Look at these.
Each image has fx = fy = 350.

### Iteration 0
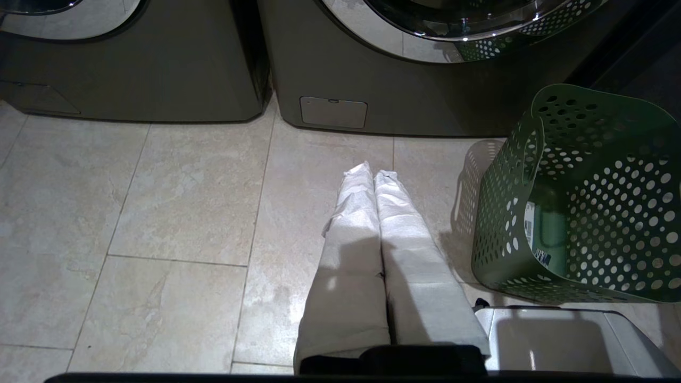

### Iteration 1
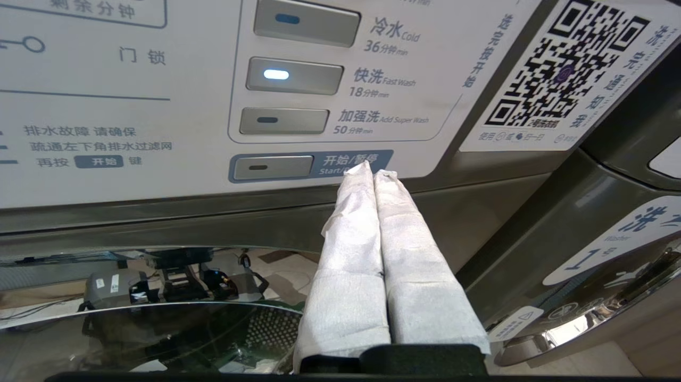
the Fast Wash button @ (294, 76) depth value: 0.10 metres
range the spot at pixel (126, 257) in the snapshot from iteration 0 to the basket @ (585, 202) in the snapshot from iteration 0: 1.12 metres
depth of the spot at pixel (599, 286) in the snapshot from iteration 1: 0.51 metres
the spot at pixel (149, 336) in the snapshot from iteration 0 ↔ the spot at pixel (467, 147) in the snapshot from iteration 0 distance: 0.94 metres
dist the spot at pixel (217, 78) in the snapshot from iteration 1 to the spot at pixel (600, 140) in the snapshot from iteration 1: 0.30 metres
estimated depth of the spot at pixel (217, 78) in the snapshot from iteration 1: 0.09 metres
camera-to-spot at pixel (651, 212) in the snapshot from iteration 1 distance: 0.30 metres
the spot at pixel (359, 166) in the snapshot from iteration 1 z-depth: 0.14 metres
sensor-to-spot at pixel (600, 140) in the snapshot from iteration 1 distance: 0.27 metres
